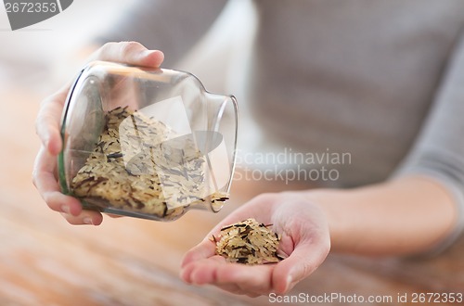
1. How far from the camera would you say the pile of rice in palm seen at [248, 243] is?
It's 72 centimetres away.
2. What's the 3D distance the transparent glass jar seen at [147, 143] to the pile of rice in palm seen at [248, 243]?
Looks like 13 centimetres.
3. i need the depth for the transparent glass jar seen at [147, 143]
67 centimetres or so.
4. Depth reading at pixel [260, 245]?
Close to 73 centimetres.
